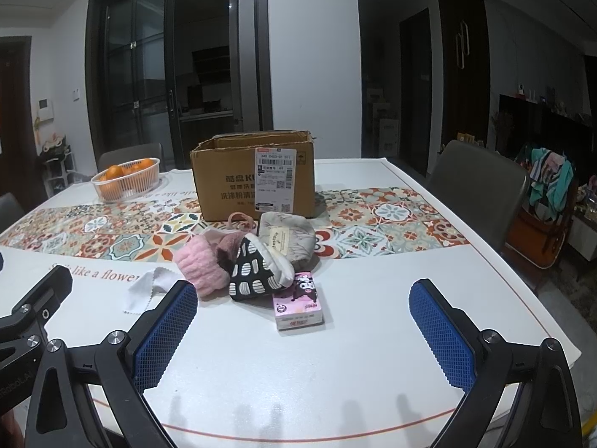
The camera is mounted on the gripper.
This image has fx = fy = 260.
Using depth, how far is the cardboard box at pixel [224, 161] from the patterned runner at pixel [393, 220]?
34.5 centimeters

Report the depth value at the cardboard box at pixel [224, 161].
46.0 centimeters

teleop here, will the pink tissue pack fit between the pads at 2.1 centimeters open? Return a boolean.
false

